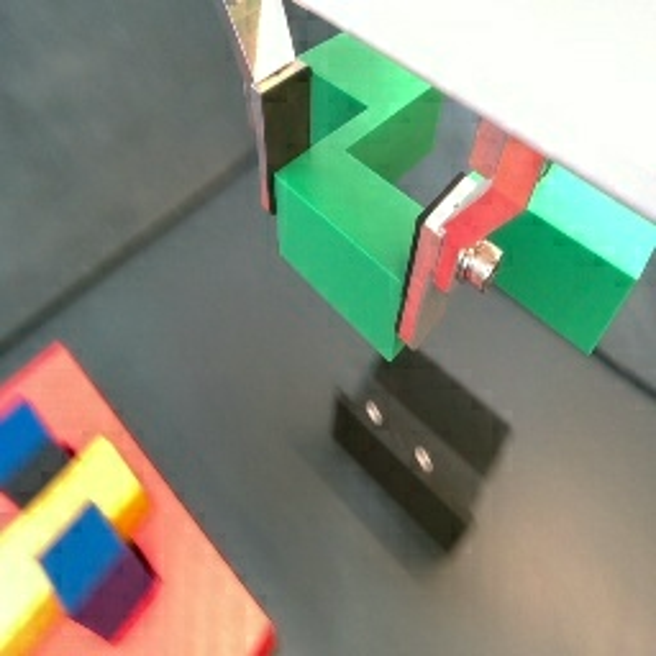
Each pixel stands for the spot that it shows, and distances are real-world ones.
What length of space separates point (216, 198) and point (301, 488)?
298 mm

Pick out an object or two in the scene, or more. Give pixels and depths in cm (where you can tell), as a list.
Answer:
- board (193,577): 24.1 cm
- yellow bar (60,526)
- fixture (418,444): 34.3 cm

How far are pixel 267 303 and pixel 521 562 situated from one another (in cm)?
28.4

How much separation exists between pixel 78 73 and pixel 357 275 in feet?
1.355

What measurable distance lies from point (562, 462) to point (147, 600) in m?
0.336

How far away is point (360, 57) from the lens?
0.211m

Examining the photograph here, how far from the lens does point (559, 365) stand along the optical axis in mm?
400

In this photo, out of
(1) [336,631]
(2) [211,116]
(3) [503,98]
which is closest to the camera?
(3) [503,98]

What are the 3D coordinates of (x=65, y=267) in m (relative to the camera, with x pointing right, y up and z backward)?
(-0.256, 0.048, -0.400)

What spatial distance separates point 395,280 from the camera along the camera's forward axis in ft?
0.431

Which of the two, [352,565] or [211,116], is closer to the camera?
[352,565]

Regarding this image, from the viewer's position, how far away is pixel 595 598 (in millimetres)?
297

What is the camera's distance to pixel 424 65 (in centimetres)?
7.7

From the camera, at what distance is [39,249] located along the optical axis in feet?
1.271

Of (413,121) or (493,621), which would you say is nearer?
(413,121)

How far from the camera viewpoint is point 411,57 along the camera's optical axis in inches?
3.10

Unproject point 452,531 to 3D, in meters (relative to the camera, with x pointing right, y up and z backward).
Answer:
(0.095, -0.109, -0.289)

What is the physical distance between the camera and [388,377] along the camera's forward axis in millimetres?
366
